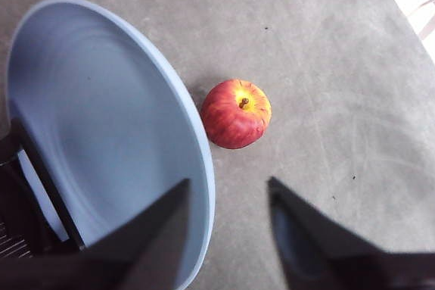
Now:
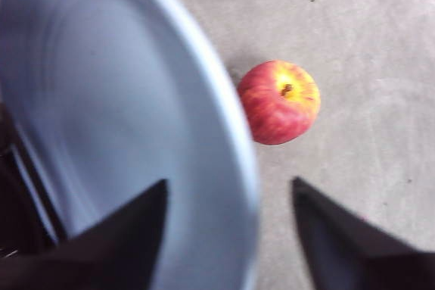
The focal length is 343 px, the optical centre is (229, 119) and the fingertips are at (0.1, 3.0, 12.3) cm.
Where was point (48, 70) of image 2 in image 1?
[50, 93]
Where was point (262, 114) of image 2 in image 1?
[224, 123]
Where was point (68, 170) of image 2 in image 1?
[66, 173]
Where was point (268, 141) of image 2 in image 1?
[230, 146]
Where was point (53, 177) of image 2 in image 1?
[52, 178]
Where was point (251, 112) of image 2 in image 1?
[215, 122]
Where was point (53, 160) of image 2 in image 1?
[52, 165]
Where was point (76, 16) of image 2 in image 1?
[73, 52]
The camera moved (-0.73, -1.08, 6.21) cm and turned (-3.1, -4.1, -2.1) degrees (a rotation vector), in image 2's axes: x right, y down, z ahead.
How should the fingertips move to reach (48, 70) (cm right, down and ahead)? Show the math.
In image 1: (50, 93)
Lens distortion: small
Without the rotation = (50, 93) rotated by (3.1, 4.1, 2.1) degrees = (81, 69)
Disparity in x = 81 − 48 = 33 px
Pixels from centre = 81 − 229 = -148 px
Depth = (focal length × move right − pixels from centre × move ahead) ÷ disparity = (343 × (-0.73) − (-148) × 6.21) ÷ 33 = (-250.39 − (-919.08)) ÷ 33 = 668.69 ÷ 33 = 20.3 cm
Right of the camera = (x − centre x) × depth ÷ focal length = (48 − 229) × 20.3 ÷ 343 = -10.7 cm
Down from the camera = (y − centre y) × depth ÷ focal length = (70 − 119) × 20.3 ÷ 343 = -2.9 cm
From the fingertips = (right, down, depth) − fingertips = (-10.7, -2.9, 20.3) − (0.1, 3.0, 12.3) = (-10.8, -5.9, 8.0) cm
If I closed now, would that point be between the fingertips? no
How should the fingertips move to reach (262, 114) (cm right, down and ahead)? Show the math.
In image 1: (224, 123)
Lens distortion: small
Without the rotation = (224, 123) rotated by (3.1, 4.1, 2.1) degrees = (249, 105)
Disparity in x = 249 − 262 = -13 px
Pixels from centre = 249 − 229 = 20 px
Depth = (focal length × move right − pixels from centre × move ahead) ÷ disparity = (343 × (-0.73) − 20 × 6.21) ÷ (-13) = (-250.39 − 124.2) ÷ (-13) = -374.59 ÷ (-13) = 28.8 cm
Right of the camera = (x − centre x) × depth ÷ focal length = (262 − 229) × 28.8 ÷ 343 = 2.8 cm
Down from the camera = (y − centre y) × depth ÷ focal length = (114 − 119) × 28.8 ÷ 343 = -0.4 cm
From the fingertips = (right, down, depth) − fingertips = (2.8, -0.4, 28.8) − (0.1, 3.0, 12.3) = (2.7, -3.4, 16.5) cm
If I closed now, would that point be between the fingertips? no
